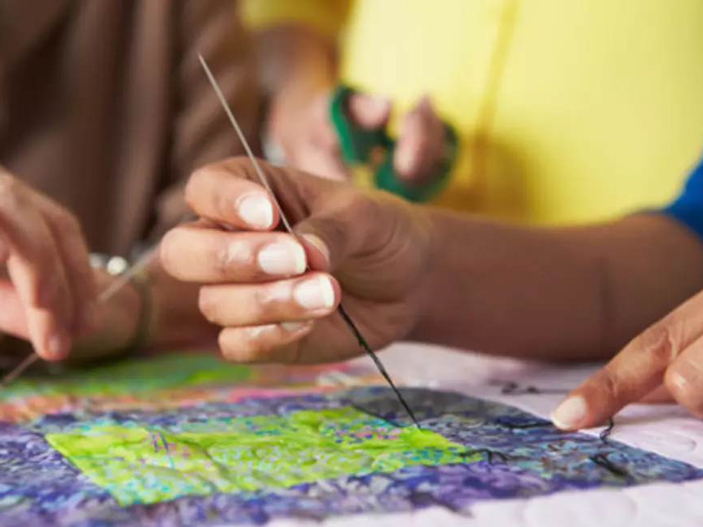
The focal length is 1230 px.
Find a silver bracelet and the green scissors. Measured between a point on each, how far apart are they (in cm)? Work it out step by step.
Silver bracelet: pixel (140, 287), depth: about 53.6 cm
Green scissors: pixel (381, 141), depth: about 62.0 cm
Offset across the image: about 13.0 cm
Depth offset = 62.0 - 53.6 = 8.4 cm
Distance = sqrt(offset across the image^2 + depth offset^2) = sqrt(13.0^2 + 8.4^2) = 15.5 cm
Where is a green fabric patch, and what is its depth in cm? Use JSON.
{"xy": [246, 453], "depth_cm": 36.9}
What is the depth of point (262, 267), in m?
0.390
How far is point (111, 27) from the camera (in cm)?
68.4
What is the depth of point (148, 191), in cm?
69.8
